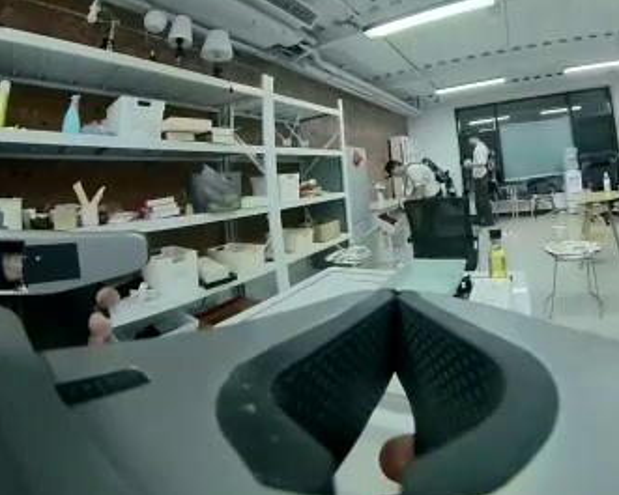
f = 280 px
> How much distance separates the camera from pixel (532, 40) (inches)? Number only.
89.7
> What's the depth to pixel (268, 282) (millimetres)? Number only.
2940
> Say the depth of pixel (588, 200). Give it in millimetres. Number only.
1933
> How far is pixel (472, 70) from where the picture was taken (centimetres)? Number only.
321.6
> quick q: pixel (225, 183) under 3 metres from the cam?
Yes
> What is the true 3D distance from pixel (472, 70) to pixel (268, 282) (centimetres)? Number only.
412.1
